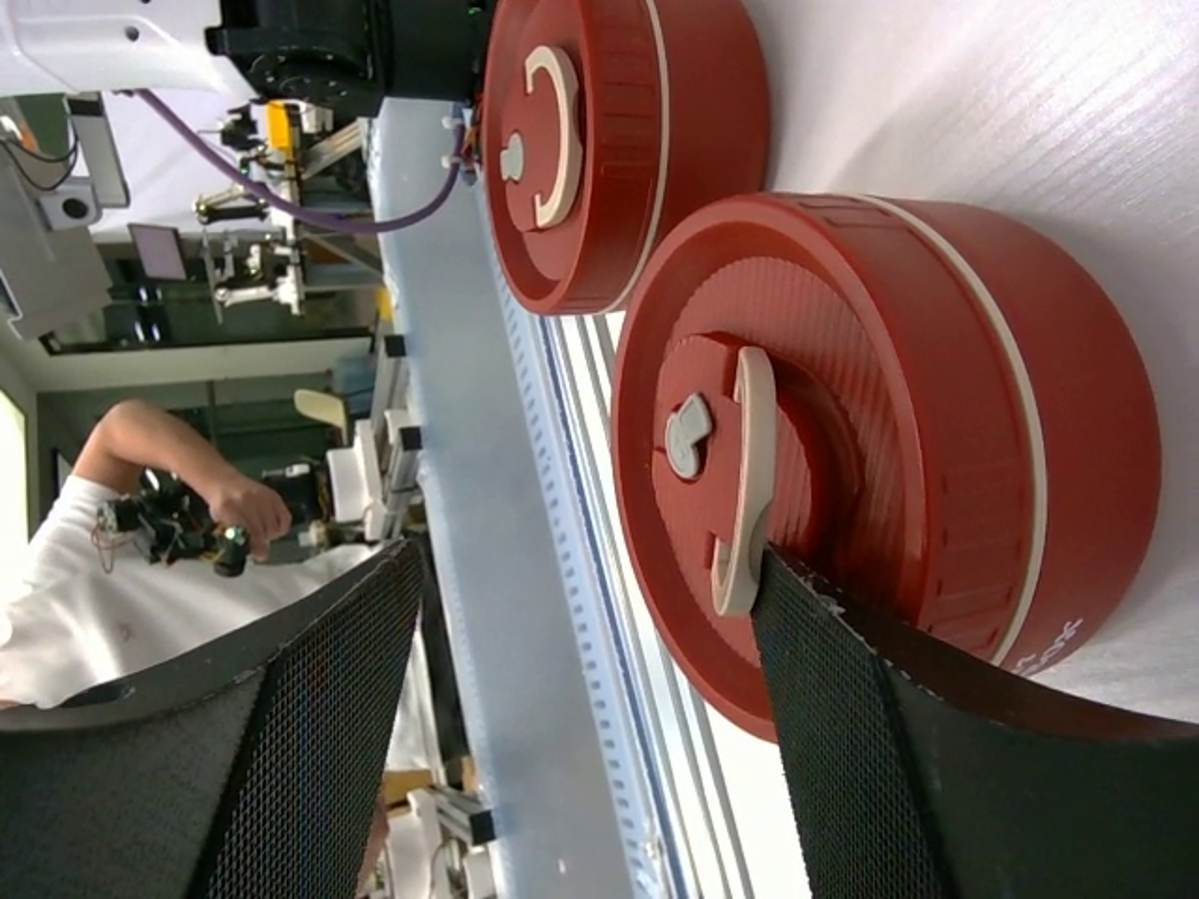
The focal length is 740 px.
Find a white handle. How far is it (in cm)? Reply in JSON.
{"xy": [735, 562], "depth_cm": 13.4}
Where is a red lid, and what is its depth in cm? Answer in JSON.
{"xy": [909, 435], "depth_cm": 10.8}
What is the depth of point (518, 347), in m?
0.483
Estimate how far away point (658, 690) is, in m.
0.355
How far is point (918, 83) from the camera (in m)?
0.174
